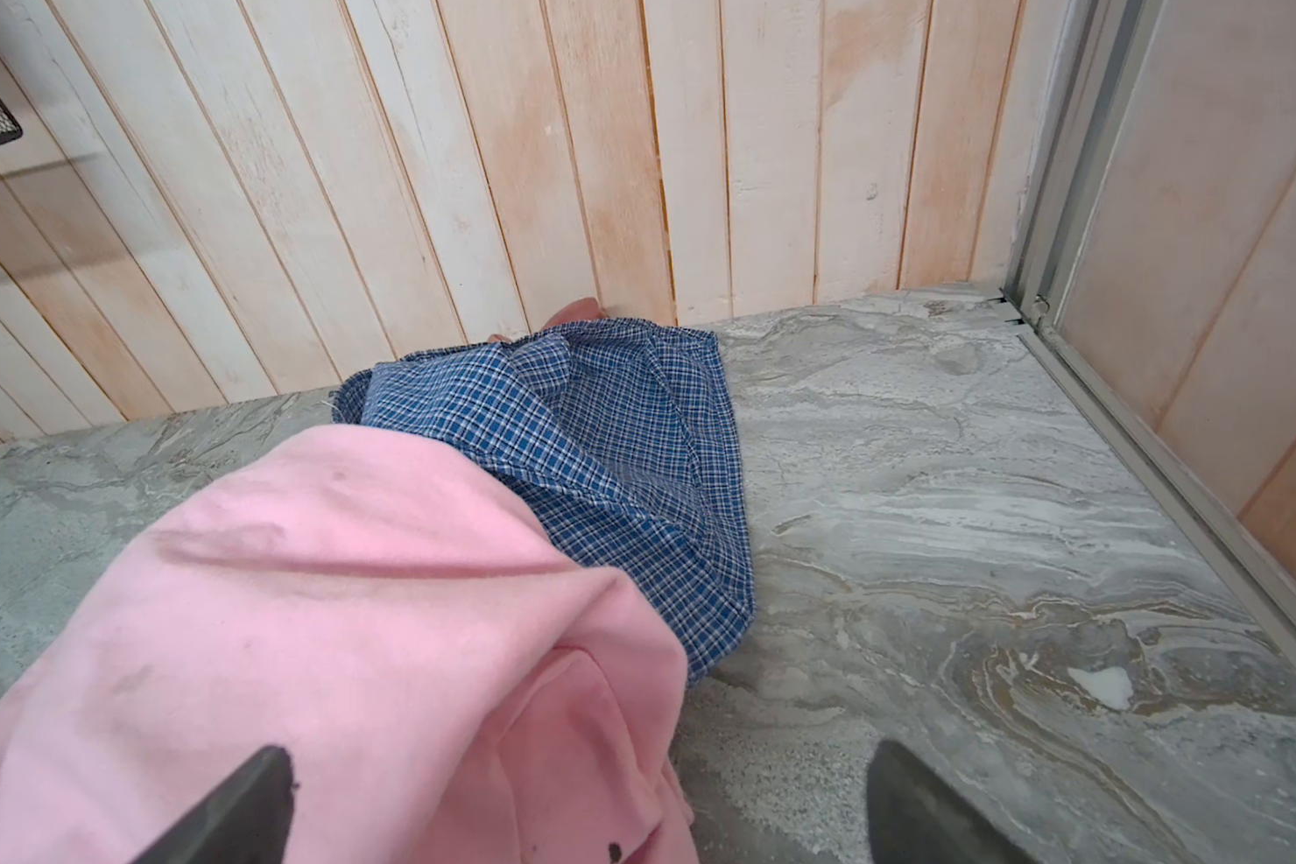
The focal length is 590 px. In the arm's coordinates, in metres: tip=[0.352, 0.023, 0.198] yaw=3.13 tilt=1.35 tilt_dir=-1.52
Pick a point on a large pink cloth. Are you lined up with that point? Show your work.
Large pink cloth: at (357, 614)
Where the gripper would land, going straight down: below the picture
Offset right in the picture ~ -0.058 m
Offset up in the picture ~ 0.046 m
Picture right, in the arm's axes = (cos(yaw), sin(yaw)) = (cos(3.13), sin(3.13)) = (-1.000, 0.012)
Picture up, in the arm's axes = (-sin(yaw), cos(yaw)) = (-0.012, -1.000)
Move = offset right * picture right + offset up * picture up = -0.058 * (-1.000, 0.012) + 0.046 * (-0.012, -1.000) = (0.057, -0.047) m
Goal = tip + move = (0.352, 0.023) + (0.057, -0.047) = (0.409, -0.024) m
Length of the move = sqrt(0.057**2 + (-0.047)**2) = 0.074 m
Lined up (within 0.02 m)? 0.074 >= 0.02, so no
